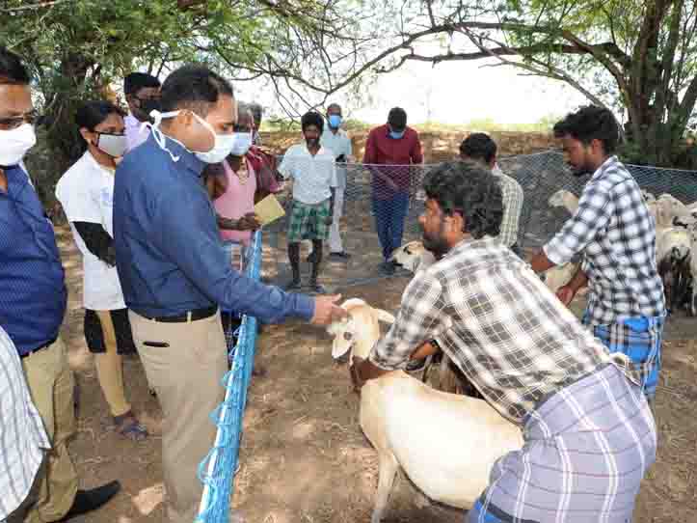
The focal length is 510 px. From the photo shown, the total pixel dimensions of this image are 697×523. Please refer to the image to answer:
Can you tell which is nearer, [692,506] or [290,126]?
[692,506]

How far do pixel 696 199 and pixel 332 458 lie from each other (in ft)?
24.4

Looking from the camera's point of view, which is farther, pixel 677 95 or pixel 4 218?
pixel 677 95

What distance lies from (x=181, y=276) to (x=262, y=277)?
4.59 m

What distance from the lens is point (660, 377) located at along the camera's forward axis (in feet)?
15.7

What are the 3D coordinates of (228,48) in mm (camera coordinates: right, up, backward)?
(-1575, 2804, -6720)

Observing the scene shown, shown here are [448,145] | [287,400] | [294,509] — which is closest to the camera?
[294,509]

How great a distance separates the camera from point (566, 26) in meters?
9.03

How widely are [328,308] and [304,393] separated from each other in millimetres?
2174

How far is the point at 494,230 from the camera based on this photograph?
177 centimetres

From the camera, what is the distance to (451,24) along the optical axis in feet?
27.2

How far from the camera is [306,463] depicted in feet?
11.6

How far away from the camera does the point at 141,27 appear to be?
559 cm

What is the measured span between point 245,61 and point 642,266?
5.64m

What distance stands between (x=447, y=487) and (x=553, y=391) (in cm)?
87

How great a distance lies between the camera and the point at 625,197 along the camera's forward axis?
2428mm

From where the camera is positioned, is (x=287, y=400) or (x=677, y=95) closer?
(x=287, y=400)

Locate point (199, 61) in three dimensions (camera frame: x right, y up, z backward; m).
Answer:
(-1.87, 2.50, -6.38)

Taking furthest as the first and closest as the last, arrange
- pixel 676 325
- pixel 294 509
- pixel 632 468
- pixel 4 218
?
pixel 676 325 → pixel 294 509 → pixel 4 218 → pixel 632 468

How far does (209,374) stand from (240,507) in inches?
47.6

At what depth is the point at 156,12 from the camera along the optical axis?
5.29 meters

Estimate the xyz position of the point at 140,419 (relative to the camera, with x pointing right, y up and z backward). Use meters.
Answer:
(-1.62, -1.22, -3.97)

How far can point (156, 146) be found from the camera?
2.14 m
